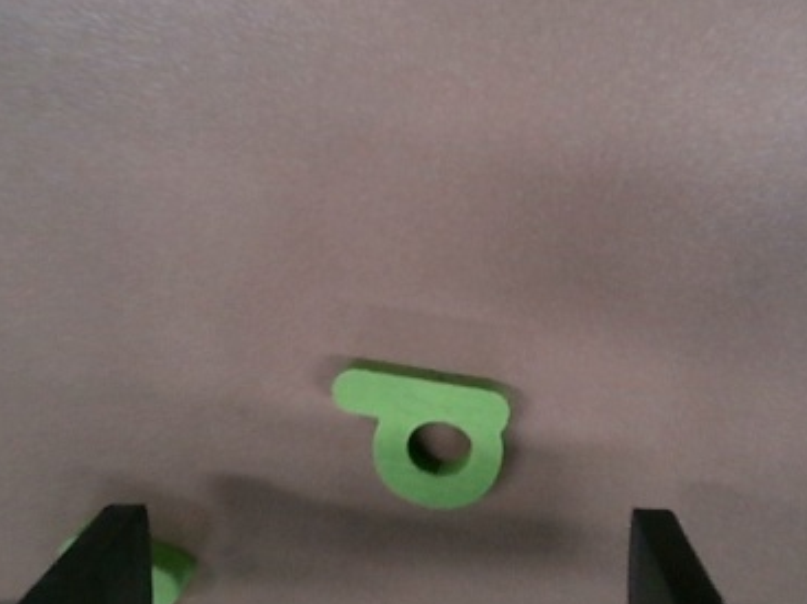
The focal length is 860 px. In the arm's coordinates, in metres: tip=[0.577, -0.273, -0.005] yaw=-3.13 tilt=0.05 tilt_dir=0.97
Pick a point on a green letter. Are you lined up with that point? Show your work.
Green letter: pixel (425, 431)
Spot straight below the gripper: (390, 550)
Offset right in the image ≈ 0.007 m
Offset up in the image ≈ 0.026 m
Image right, in the arm's axes = (cos(yaw), sin(yaw)) = (cos(-3.13), sin(-3.13)) = (-1.000, -0.012)
Image up, in the arm's axes = (-sin(yaw), cos(yaw)) = (0.012, -1.000)
Move = offset right × image right + offset up × image up = 0.007 × (-1.000, -0.012) + 0.026 × (0.012, -1.000) = (-0.007, -0.026) m
Goal = tip + move = (0.577, -0.273) + (-0.007, -0.026) = (0.570, -0.299) m
Length of the move = √((-0.007)² + (-0.026)²) = 0.027 m
Lined up (within 0.02 m)? 0.027 ≥ 0.02, so no
